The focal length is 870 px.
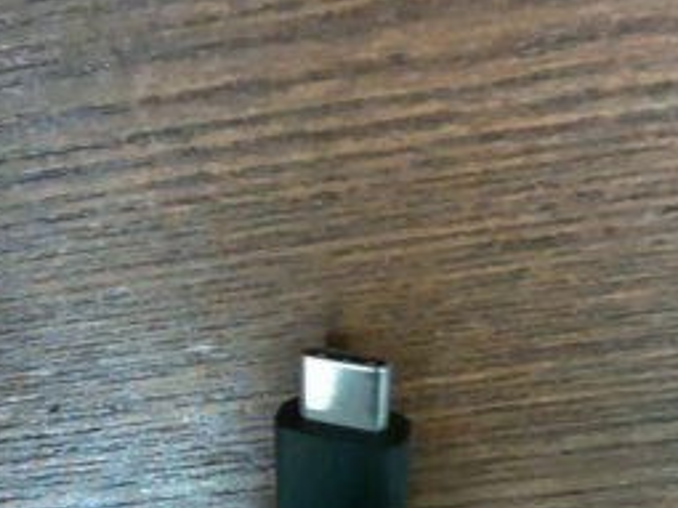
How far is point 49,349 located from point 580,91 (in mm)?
54

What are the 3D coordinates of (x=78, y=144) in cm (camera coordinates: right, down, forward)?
(-2.2, -0.9, 7.7)

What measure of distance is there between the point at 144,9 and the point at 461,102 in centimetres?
2.7

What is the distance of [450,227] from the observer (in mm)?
76

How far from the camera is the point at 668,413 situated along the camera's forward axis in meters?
0.081

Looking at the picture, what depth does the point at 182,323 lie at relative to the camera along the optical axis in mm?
82

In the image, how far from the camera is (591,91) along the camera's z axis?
0.234 ft

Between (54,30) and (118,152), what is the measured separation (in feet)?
0.035

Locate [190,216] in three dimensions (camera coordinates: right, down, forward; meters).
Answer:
(-0.013, -0.003, 0.078)

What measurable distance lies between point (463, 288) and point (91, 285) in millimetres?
34

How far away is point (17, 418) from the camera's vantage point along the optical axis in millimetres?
87

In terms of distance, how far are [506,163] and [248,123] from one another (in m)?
0.022

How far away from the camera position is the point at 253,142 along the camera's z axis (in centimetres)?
7.5

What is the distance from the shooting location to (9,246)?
0.081 meters

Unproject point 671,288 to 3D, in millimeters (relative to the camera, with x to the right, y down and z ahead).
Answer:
(30, 3, 76)

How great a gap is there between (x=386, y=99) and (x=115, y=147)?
0.078ft

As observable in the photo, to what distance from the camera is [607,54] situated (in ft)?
0.230

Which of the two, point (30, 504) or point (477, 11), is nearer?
point (477, 11)

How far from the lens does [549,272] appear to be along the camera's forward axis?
0.252 feet
